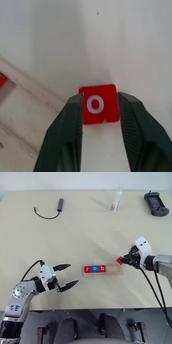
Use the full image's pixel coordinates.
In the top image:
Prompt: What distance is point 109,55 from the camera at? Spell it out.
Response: fourteen centimetres

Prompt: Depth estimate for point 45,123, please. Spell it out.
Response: thirteen centimetres

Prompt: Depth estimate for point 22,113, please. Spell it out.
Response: thirteen centimetres

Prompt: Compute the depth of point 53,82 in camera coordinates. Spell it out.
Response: fourteen centimetres

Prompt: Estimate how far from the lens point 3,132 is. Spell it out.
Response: thirteen centimetres

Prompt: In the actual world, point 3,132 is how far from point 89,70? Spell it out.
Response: nine centimetres

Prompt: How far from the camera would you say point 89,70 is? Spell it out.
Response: fourteen centimetres

